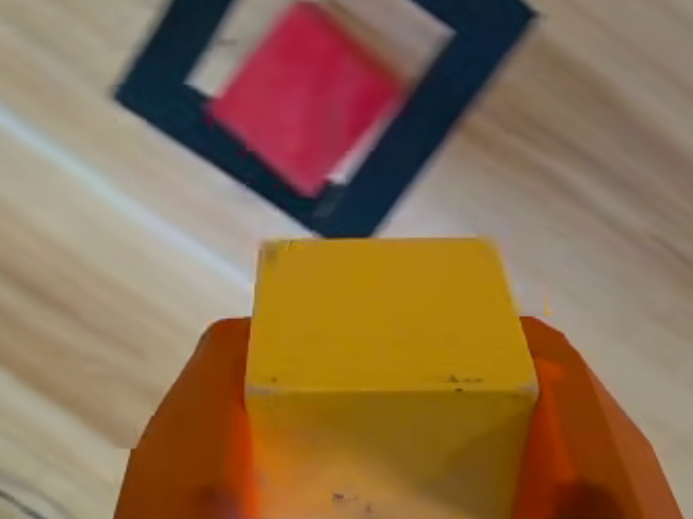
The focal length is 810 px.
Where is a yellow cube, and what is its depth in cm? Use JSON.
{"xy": [389, 375], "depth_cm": 12.0}
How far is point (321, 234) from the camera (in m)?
0.29
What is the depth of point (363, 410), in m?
0.12
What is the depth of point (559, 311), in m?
0.28
